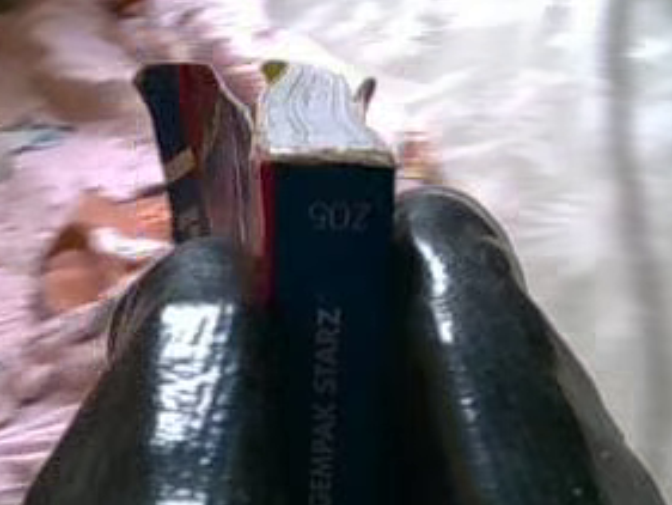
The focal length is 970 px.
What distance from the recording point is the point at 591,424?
0.065m

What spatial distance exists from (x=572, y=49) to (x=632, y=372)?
34.8 cm

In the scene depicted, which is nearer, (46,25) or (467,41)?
(467,41)

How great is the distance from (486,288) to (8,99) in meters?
0.980

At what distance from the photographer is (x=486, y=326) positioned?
0.069 meters

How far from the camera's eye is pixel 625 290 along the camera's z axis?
0.477 meters

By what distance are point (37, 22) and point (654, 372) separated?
0.833 metres

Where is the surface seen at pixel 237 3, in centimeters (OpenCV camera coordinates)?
(-9.0, -22.2, 86.1)

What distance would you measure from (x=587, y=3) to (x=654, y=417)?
0.450 meters

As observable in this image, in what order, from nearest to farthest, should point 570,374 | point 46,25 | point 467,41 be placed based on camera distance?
point 570,374 < point 467,41 < point 46,25

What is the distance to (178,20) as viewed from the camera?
898 millimetres

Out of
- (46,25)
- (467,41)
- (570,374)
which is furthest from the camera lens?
(46,25)

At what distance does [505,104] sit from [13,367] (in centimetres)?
37.8

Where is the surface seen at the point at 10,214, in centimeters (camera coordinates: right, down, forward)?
(-26.2, -3.0, 75.2)

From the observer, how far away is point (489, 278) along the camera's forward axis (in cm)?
7.4

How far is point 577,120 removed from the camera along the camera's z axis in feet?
2.051

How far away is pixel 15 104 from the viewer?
958 mm

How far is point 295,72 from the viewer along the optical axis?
0.107 meters

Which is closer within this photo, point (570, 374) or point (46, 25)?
point (570, 374)

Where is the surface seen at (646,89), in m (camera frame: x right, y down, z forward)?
(0.200, -0.105, 0.634)

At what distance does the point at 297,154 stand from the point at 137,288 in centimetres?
1.7

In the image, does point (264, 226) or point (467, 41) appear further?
point (467, 41)

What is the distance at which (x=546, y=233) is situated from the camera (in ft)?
1.763
